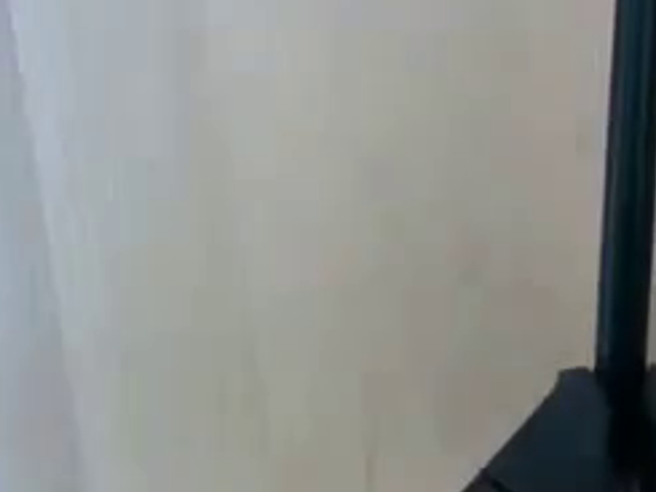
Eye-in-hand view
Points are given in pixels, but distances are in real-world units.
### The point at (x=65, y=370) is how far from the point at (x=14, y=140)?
Approx. 47 mm

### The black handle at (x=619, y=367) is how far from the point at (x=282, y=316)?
Approx. 73 mm

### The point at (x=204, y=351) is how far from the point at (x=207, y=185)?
Approx. 31 mm

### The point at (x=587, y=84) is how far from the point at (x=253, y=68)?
Approx. 61 mm

